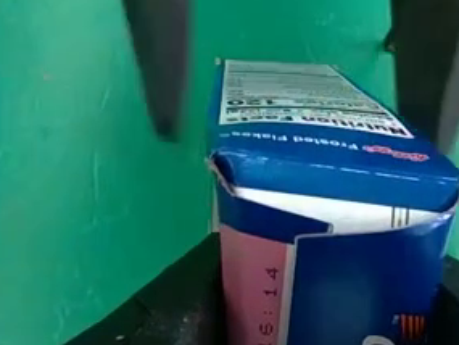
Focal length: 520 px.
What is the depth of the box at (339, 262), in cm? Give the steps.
Real size ≈ 3.3 cm
Endpoints: (223, 262), (442, 262)
Apparent size = 442 - 223 = 219 px
Distance = focal length * real size / apparent size = 520 * 3.3 / 219 = 7.8 cm
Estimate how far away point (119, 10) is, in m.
0.334
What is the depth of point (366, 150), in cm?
8.3
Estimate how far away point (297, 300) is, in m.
0.078
